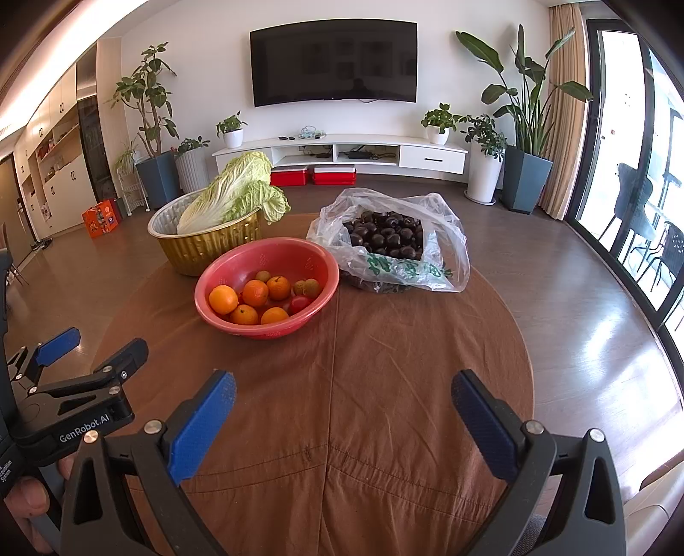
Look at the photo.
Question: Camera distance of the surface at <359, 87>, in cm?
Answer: I'd estimate 160.7 centimeters.

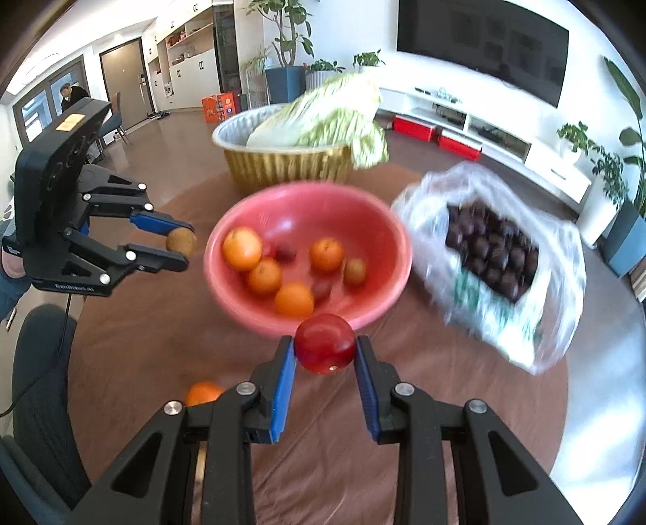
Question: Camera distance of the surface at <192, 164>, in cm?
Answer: I'd estimate 155.4 centimeters.

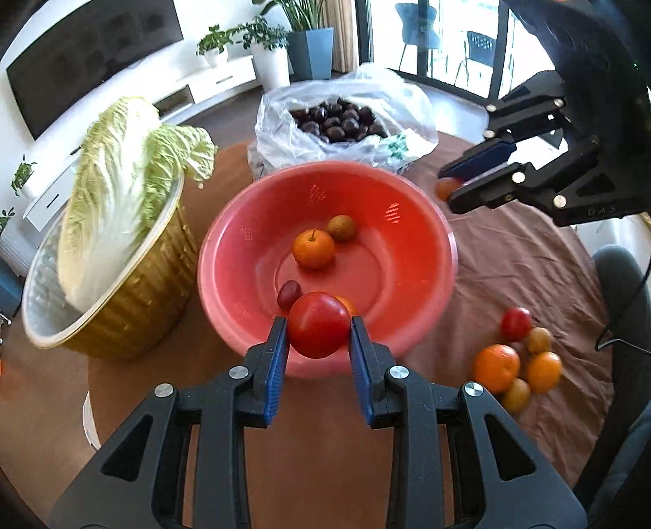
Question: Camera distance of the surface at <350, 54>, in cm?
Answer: I'd estimate 185.0 centimeters.

